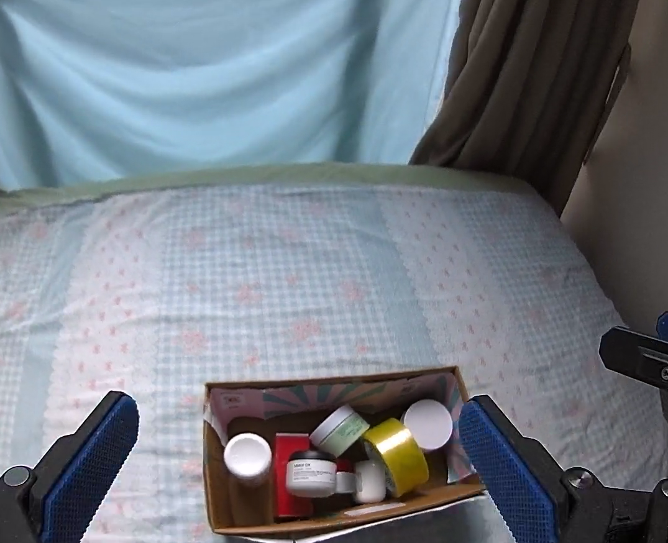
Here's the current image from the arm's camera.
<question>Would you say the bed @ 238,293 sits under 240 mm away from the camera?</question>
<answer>No.</answer>
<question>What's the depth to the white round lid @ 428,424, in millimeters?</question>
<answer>Maybe 453 mm.</answer>
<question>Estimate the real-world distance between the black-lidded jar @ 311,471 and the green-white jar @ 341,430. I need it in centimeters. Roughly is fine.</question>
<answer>Just about 7 cm.</answer>
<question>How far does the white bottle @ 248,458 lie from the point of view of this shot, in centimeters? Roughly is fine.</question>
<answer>Approximately 35 cm.</answer>
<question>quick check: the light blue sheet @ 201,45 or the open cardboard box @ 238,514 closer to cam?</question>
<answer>The open cardboard box is nearer.</answer>
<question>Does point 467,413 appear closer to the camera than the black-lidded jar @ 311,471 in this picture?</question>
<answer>Yes.</answer>
